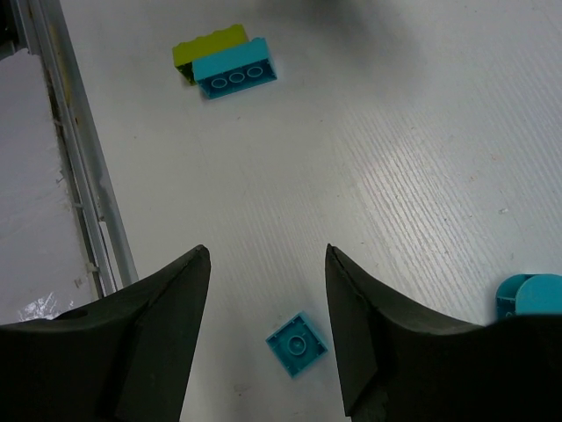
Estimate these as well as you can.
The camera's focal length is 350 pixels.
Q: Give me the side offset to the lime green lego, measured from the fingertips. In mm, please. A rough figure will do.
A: Close to 44 mm to the left.
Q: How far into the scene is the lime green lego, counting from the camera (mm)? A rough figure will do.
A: 282 mm or so.
